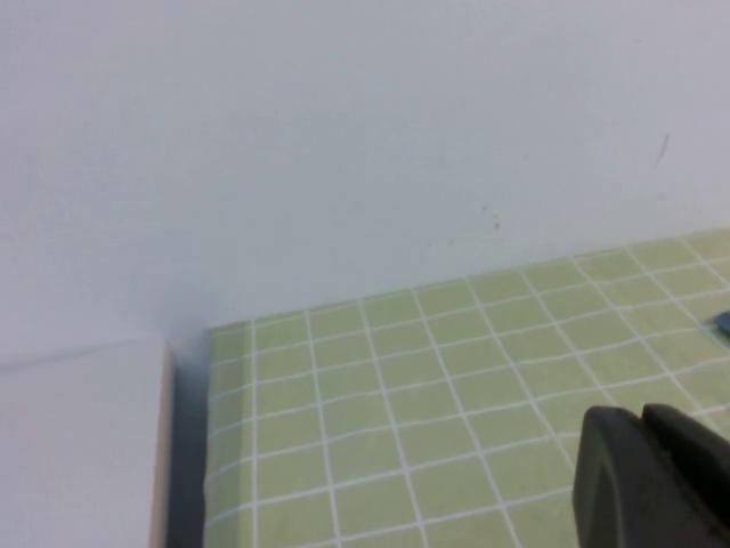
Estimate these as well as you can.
How far does the camera sit from pixel (632, 162)? No need to be exact. The distance between the lens and pixel (632, 162) is 65 centimetres.
Report the depth value at pixel (560, 281). No need to be exact. Looking through the camera, pixel (560, 281) is about 65 centimetres away.
how far away is pixel (303, 482) from the camera in this shot
No need to be exact. Looking through the camera, pixel (303, 482) is about 48 centimetres away.
